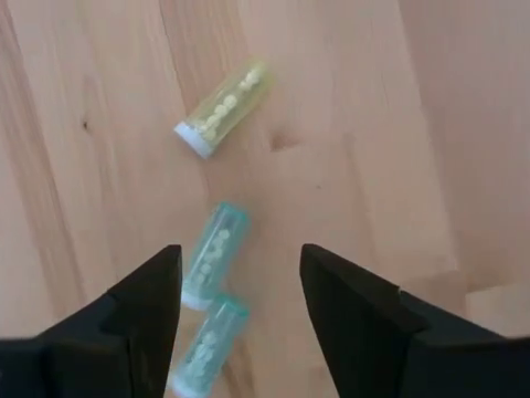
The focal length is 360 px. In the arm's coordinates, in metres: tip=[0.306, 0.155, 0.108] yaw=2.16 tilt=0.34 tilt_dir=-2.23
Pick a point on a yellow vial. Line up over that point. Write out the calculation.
Yellow vial: at (222, 108)
Where the gripper would land: (253, 221)
Offset right in the picture ≈ -0.020 m
Offset up in the picture ≈ 0.071 m
Picture right, in the arm's axes = (cos(yaw), sin(yaw)) = (cos(2.16), sin(2.16)) = (-0.556, 0.831)
Picture up, in the arm's axes = (-sin(yaw), cos(yaw)) = (-0.831, -0.556)
Move = offset right * picture right + offset up * picture up = -0.020 * (-0.556, 0.831) + 0.071 * (-0.831, -0.556) = (-0.048, -0.056) m
Goal = tip + move = (0.306, 0.155) + (-0.048, -0.056) = (0.258, 0.099) m
Distance to move = sqrt((-0.048)^2 + (-0.056)^2) = 0.074 m
Lined up before the move (within 0.02 m)? 0.074 >= 0.02, so no
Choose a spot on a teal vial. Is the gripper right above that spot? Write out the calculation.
Teal vial: at (215, 254)
Where the gripper would land: (253, 221)
Offset right in the picture ≈ -0.024 m
Offset up in the picture ≈ -0.021 m
Picture right, in the arm's axes = (cos(yaw), sin(yaw)) = (cos(2.16), sin(2.16)) = (-0.556, 0.831)
Picture up, in the arm's axes = (-sin(yaw), cos(yaw)) = (-0.831, -0.556)
Move = offset right * picture right + offset up * picture up = -0.024 * (-0.556, 0.831) + (-0.021) * (-0.831, -0.556) = (0.031, -0.008) m
Goal = tip + move = (0.306, 0.155) + (0.031, -0.008) = (0.337, 0.147) m
Distance to move = sqrt(0.031^2 + (-0.008)^2) = 0.032 m
Lined up (within 0.02 m)? 0.032 >= 0.02, so no
